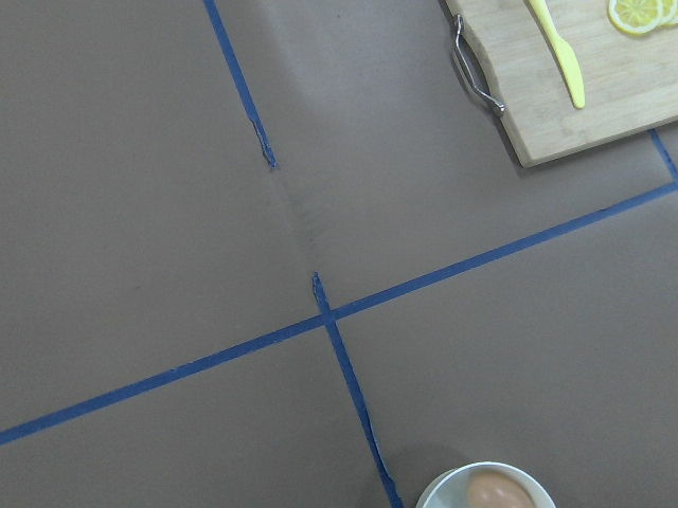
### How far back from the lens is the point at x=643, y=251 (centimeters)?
49.5

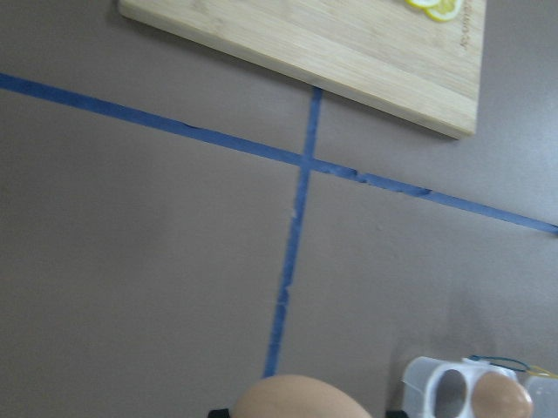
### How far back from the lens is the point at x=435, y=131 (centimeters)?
38.4

